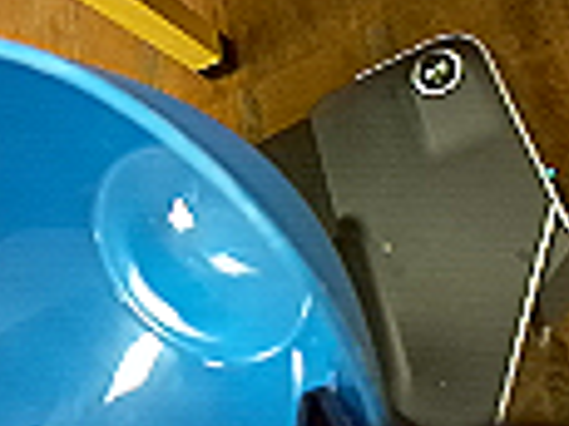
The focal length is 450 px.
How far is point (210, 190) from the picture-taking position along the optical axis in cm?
16.8

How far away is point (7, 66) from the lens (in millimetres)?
120

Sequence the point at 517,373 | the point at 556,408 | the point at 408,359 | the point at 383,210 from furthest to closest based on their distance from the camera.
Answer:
the point at 556,408, the point at 383,210, the point at 408,359, the point at 517,373

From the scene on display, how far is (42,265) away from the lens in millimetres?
176

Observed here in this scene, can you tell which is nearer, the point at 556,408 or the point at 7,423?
the point at 7,423

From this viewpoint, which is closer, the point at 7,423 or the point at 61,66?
the point at 61,66

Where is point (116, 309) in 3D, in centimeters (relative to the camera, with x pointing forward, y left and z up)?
(19.2, 7.3, -4.2)

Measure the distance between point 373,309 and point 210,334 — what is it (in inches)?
13.95

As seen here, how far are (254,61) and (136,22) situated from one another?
28.3cm

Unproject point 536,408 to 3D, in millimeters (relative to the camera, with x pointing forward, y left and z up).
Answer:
(694, -385, -299)

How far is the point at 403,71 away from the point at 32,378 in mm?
508

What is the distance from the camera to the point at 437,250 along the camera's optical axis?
1.583 feet

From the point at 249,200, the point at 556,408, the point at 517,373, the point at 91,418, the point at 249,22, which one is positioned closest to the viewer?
the point at 249,200

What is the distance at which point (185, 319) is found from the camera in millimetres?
191

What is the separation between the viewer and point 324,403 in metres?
0.115

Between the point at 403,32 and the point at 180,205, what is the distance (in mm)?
796

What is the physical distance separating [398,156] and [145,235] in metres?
0.406

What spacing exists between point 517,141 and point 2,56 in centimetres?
47.2

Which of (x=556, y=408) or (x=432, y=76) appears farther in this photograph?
(x=556, y=408)

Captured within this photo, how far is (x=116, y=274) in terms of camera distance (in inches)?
7.49

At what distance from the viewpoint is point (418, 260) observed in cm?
49.2

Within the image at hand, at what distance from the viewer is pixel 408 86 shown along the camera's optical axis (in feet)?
1.782

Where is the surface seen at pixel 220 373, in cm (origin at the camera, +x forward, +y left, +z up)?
(18.5, 2.7, -6.7)
